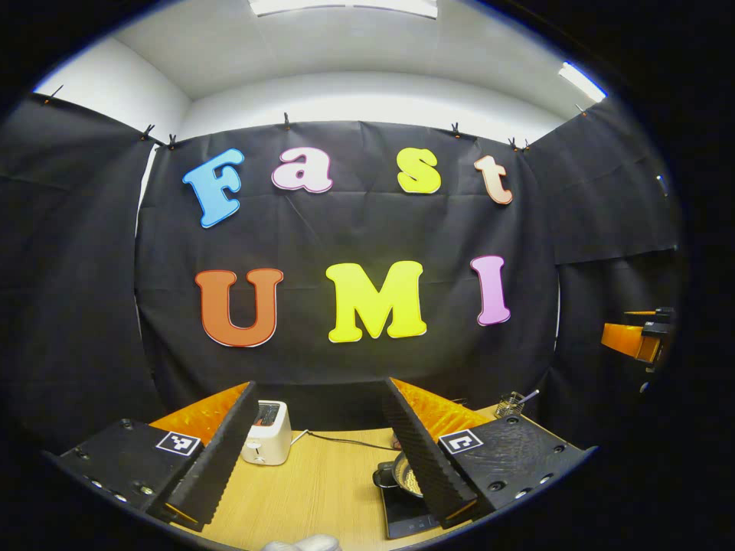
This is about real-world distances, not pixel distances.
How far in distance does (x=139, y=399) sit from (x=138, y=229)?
28.05 inches

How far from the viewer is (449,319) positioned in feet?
2.75

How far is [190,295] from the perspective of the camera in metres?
0.65

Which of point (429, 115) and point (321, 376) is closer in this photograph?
point (321, 376)

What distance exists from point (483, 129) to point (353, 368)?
1.39 m

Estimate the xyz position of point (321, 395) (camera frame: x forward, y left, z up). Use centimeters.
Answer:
(72.2, 14.0, -45.8)

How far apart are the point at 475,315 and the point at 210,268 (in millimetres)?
963

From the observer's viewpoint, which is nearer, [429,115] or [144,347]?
[144,347]

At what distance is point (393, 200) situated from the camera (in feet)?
2.71

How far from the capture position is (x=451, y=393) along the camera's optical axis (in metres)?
0.82

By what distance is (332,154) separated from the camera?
2.673ft

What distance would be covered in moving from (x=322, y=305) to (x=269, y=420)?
438mm

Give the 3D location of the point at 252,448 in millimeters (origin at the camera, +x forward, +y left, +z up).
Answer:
(376, 237, -452)

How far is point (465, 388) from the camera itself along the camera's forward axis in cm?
83.1

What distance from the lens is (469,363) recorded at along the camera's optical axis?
2.762 ft

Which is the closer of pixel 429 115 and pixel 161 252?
pixel 161 252

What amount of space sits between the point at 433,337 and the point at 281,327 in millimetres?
526

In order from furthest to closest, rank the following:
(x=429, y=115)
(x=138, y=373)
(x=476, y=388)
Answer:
(x=429, y=115) > (x=476, y=388) > (x=138, y=373)

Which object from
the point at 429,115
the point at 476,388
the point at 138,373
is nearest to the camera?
the point at 138,373

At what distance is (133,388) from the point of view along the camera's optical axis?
1.449 feet

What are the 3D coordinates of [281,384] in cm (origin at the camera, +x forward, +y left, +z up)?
(70.4, 27.3, -41.6)

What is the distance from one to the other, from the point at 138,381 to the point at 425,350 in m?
1.03

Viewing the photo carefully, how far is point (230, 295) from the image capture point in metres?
0.70
